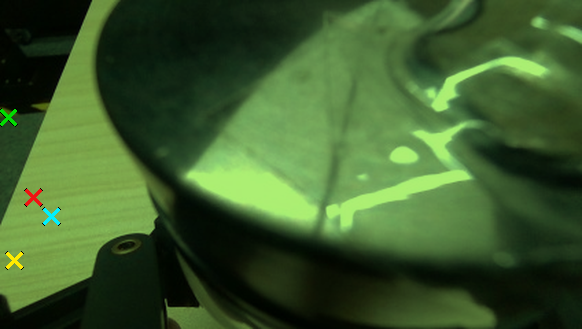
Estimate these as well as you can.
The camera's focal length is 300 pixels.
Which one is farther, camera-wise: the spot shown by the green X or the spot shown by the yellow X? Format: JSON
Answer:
{"result": "spot shown by the green X"}
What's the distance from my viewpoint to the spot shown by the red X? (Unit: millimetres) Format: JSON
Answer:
{"result_mm": 133}
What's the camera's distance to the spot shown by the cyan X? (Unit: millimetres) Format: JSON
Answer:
{"result_mm": 129}
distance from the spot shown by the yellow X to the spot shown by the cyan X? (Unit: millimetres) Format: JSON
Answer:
{"result_mm": 20}
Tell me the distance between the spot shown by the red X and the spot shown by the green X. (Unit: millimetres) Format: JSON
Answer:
{"result_mm": 1204}
